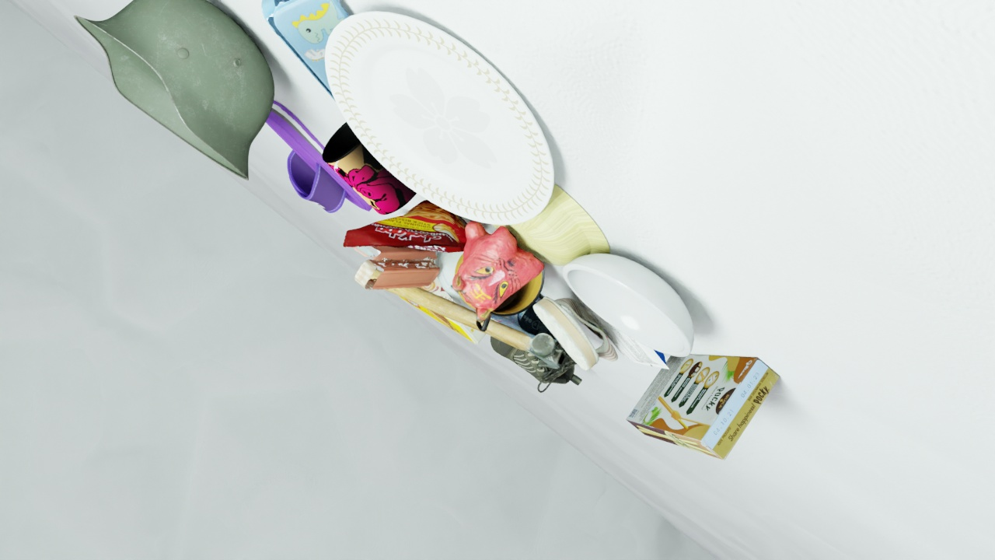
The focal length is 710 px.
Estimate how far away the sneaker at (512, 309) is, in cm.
106.2
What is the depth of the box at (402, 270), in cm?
95.4
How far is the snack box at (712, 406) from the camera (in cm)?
78.4
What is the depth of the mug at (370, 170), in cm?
86.2
